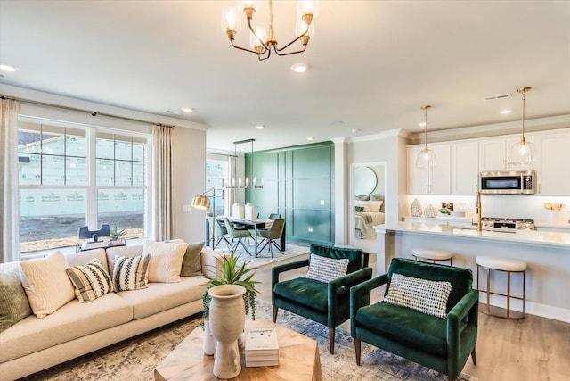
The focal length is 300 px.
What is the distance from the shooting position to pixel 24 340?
2172 millimetres

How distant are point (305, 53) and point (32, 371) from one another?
3.38 m

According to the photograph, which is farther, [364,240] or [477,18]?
[364,240]

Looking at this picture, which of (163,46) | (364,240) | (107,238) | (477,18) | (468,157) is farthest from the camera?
(364,240)

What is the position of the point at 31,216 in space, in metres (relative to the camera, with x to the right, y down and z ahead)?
(-3.34, 0.34, 3.89)

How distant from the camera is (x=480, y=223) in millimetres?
3816

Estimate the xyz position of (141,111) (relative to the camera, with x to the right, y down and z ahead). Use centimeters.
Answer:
(-227, -125, 466)

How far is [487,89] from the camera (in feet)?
12.0

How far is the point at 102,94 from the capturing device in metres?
3.85

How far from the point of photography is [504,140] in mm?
5289

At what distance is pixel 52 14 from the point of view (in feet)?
6.95

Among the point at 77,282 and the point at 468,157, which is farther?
the point at 468,157

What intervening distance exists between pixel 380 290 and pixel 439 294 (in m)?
2.00

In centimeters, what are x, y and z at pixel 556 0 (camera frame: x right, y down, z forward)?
(179, -125, 195)

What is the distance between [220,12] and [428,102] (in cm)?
326

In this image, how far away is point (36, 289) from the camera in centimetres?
246

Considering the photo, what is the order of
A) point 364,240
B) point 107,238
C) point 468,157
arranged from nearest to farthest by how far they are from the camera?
point 107,238 < point 468,157 < point 364,240

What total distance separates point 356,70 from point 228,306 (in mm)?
2616

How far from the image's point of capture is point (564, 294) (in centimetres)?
328

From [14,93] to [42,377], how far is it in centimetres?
319

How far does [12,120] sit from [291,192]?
599 cm

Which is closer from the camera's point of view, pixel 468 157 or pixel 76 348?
pixel 76 348

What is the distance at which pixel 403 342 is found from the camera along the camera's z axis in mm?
2211
